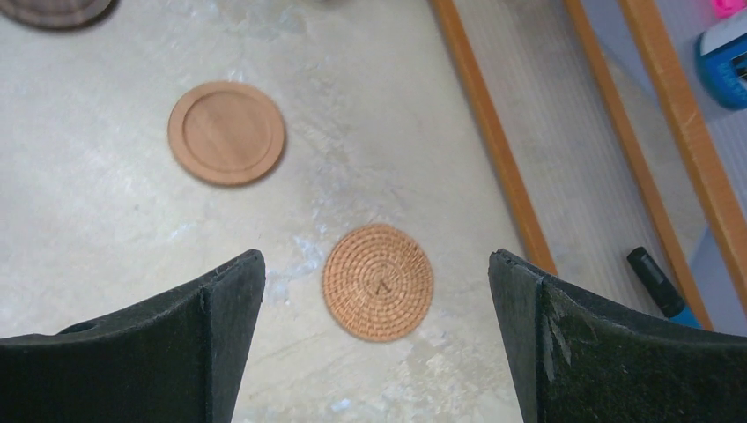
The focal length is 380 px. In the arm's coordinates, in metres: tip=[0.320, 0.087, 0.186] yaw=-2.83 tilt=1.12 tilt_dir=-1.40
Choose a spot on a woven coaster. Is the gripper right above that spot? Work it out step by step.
Woven coaster: pixel (377, 282)
Where the gripper would land: (318, 278)
Gap right in the picture ≈ 0.048 m
Gap up in the picture ≈ -0.003 m
Picture right, in the arm's axes = (cos(yaw), sin(yaw)) = (cos(-2.83), sin(-2.83)) = (-0.952, -0.307)
Picture up, in the arm's axes = (-sin(yaw), cos(yaw)) = (0.307, -0.952)
Move = gap right · picture right + gap up · picture up = 0.048 · (-0.952, -0.307) + (-0.003) · (0.307, -0.952) = (-0.047, -0.012) m
Target = tip + move = (0.320, 0.087) + (-0.047, -0.012) = (0.273, 0.075) m
Length of the move = √((-0.047)² + (-0.012)²) = 0.049 m
Lined up (within 0.02 m)? 0.049 ≥ 0.02, so no
